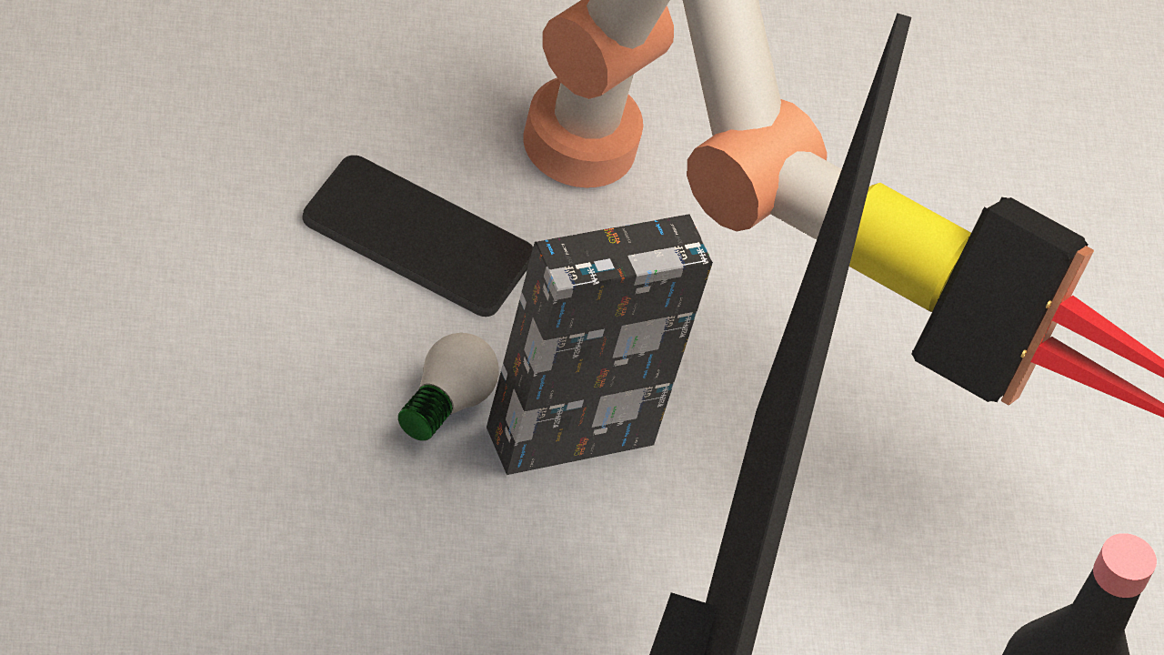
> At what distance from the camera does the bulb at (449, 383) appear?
About 2.27m.
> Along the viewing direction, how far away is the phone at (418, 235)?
Its depth is about 2.38m.
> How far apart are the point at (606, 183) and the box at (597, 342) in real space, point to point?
About 0.26m, straight-line.
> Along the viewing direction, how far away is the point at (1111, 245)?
Roughly 2.49m.
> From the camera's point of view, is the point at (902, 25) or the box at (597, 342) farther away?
The box at (597, 342) is deeper.
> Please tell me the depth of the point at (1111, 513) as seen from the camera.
Somewhere near 2.35m.
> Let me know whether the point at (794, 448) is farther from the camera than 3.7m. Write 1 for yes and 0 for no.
0
